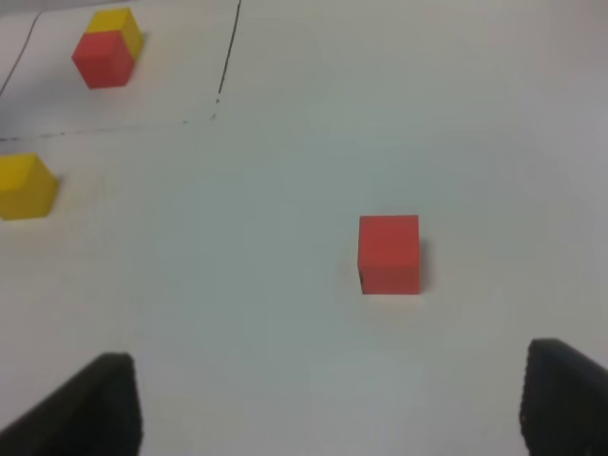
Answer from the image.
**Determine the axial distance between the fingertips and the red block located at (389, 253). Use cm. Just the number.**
24.0

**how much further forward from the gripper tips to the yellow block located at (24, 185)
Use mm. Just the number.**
357

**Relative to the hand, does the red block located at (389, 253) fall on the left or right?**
right

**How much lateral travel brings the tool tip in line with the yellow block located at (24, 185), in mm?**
left: 220

